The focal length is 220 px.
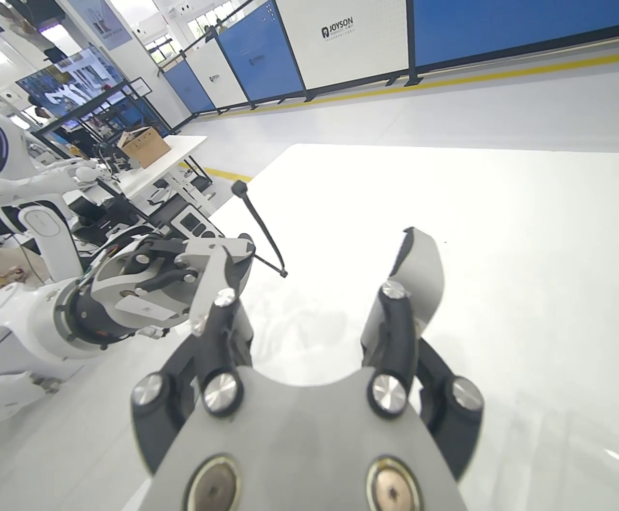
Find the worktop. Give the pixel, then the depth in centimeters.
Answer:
(435, 193), 36.6 centimeters

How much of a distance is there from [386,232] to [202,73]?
4.67 m

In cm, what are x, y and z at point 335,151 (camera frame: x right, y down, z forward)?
(2.5, -22.6, 55.3)

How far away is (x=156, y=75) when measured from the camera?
376.2 centimetres

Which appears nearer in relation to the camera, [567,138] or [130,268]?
[130,268]

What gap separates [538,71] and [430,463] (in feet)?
7.93

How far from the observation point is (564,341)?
0.21 metres

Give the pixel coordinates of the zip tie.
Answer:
[260, 224]

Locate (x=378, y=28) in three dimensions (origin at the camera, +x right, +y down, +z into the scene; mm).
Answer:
(476, -1887, 1925)

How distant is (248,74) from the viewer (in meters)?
3.06

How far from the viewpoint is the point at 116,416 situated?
3.605 ft

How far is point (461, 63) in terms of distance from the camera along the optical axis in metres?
1.84

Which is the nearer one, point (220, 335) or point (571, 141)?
point (220, 335)

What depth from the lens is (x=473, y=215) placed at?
1.041ft

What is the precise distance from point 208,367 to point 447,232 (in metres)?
0.33

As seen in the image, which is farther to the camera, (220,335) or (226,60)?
(226,60)

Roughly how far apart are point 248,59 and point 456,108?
278.0 centimetres

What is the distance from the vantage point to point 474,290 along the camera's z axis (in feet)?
0.85

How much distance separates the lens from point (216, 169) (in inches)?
102.30
